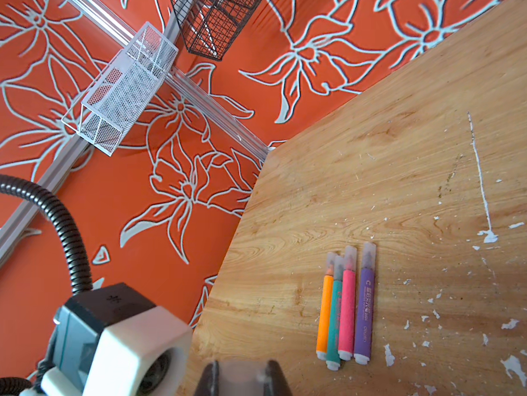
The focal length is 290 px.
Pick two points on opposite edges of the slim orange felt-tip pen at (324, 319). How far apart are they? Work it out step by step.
Real span ≈ 13.5 cm
Edges: (320, 359), (331, 252)
Apparent span = sqrt((331 - 320)^2 + (359 - 252)^2) = 108 px
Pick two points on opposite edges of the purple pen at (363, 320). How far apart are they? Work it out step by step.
Real span ≈ 13.5 cm
Edges: (361, 364), (368, 242)
Apparent span = sqrt((368 - 361)^2 + (364 - 242)^2) = 122 px
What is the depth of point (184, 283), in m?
0.733
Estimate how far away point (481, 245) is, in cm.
26.9
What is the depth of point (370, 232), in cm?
39.0
